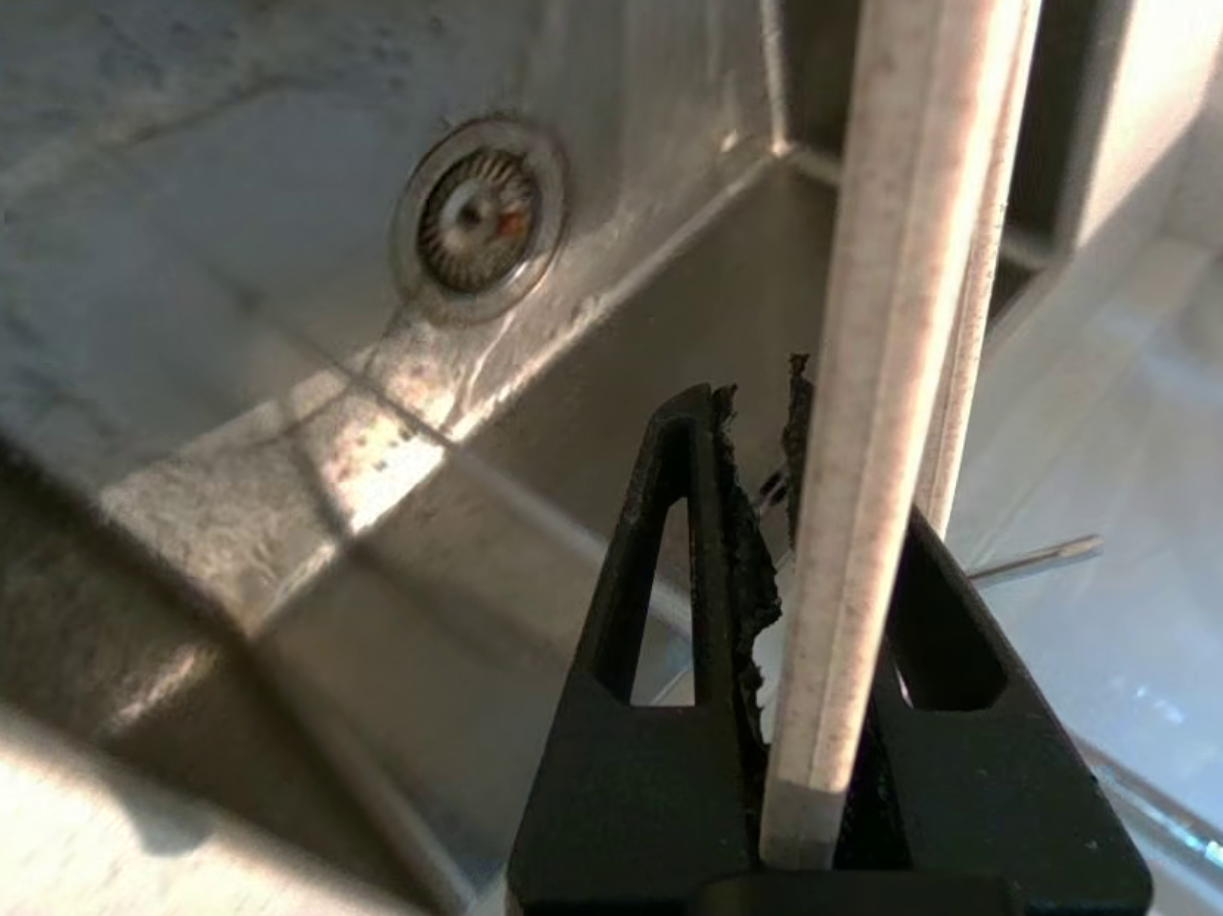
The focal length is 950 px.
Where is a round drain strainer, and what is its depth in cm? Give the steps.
Pixel: (478, 213)
Edges: (440, 317), (517, 124)
Apparent size = sqrt((517 - 440)^2 + (317 - 124)^2) = 208 px
True size: about 10.9 cm
Depth = focal length * true size / apparent size = 950 * 10.9 / 208 = 49.8 cm
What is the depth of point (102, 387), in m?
0.391
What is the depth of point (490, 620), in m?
0.507
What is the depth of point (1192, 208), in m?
0.665
